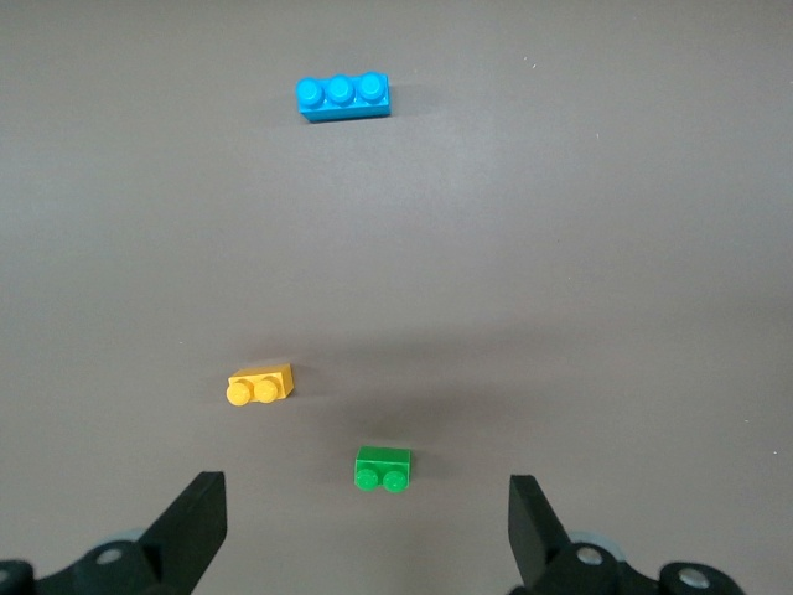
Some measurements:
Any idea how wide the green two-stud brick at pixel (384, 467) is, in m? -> 0.061 meters
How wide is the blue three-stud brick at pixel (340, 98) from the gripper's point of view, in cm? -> 4.4 centimeters
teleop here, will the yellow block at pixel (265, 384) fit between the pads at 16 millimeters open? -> No
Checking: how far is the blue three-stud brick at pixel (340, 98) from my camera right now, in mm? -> 483 millimeters
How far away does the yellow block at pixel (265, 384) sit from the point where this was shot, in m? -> 0.523 meters
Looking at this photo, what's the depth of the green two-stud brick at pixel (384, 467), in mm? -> 545 millimeters
